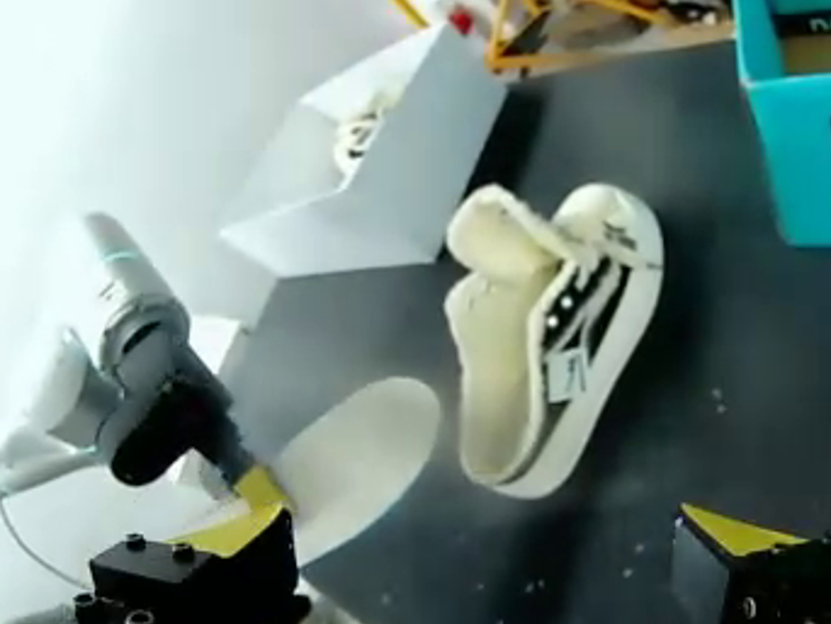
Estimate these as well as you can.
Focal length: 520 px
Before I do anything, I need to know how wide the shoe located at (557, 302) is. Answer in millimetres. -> Around 135 mm.
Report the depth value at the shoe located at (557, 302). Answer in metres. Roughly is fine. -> Around 0.33 m.
